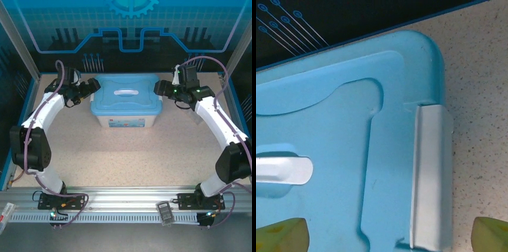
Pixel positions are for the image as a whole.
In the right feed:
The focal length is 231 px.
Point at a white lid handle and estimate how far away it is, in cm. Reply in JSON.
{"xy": [273, 169], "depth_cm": 21.7}
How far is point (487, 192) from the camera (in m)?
0.291
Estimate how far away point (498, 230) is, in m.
0.075
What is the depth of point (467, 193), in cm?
30.1
